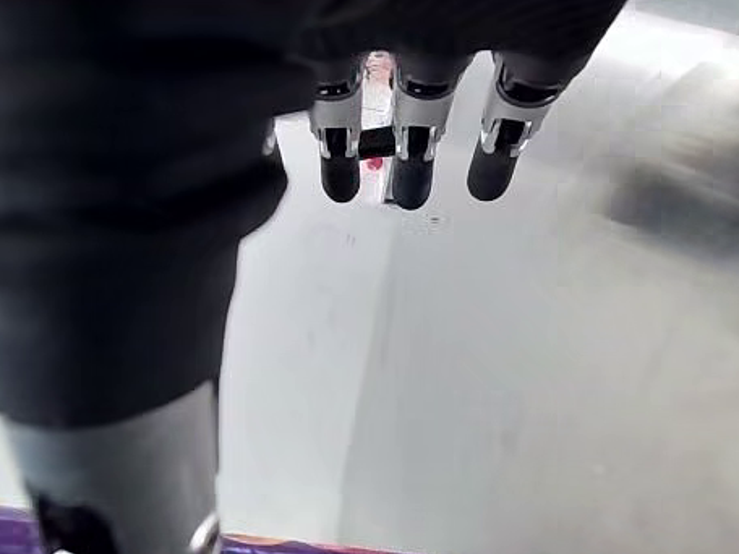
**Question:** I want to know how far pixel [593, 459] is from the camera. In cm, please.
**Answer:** 18.9 centimetres

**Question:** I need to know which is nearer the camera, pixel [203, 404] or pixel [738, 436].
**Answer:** pixel [203, 404]

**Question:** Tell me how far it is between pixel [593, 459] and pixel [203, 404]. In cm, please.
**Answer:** 16.9 centimetres

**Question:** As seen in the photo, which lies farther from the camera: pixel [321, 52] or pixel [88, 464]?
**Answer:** pixel [321, 52]

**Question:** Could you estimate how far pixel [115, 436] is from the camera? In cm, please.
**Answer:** 6.1 centimetres

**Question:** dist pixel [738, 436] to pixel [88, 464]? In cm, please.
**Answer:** 19.2 centimetres

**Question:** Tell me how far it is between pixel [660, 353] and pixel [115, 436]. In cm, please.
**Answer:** 18.1 centimetres

